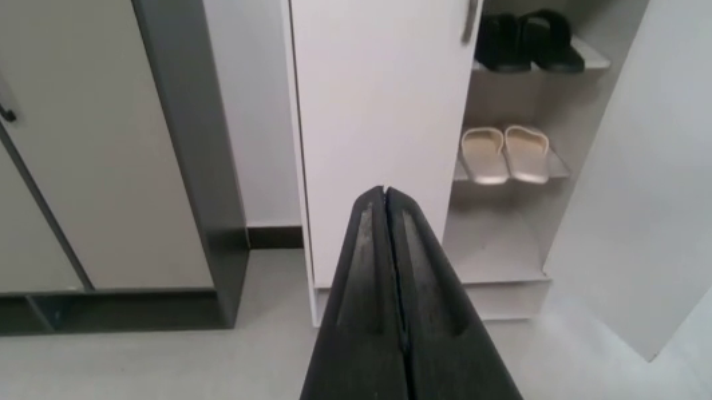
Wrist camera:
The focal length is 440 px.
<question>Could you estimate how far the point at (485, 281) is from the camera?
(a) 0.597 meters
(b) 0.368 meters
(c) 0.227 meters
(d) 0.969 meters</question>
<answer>d</answer>
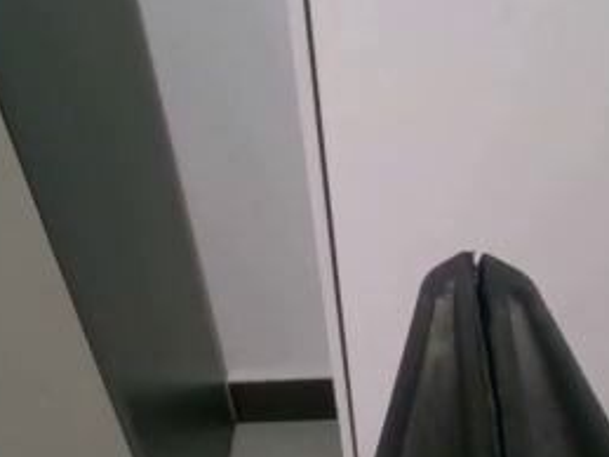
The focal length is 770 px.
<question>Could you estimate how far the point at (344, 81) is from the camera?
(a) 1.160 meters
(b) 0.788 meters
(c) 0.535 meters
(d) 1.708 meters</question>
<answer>c</answer>
